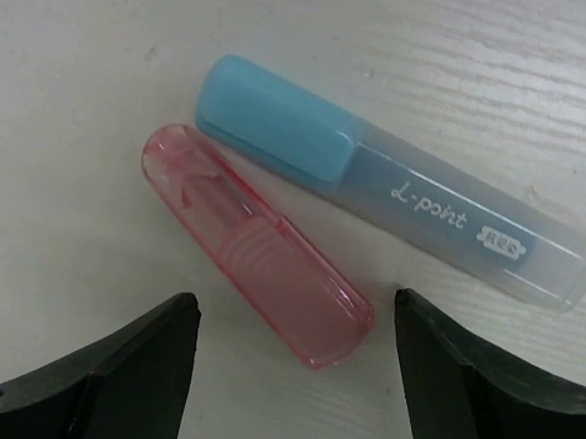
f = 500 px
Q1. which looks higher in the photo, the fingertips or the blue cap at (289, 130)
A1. The blue cap at (289, 130)

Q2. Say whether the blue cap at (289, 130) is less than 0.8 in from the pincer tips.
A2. No

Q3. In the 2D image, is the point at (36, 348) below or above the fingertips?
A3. Below

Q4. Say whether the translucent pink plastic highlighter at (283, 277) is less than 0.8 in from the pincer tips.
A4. Yes

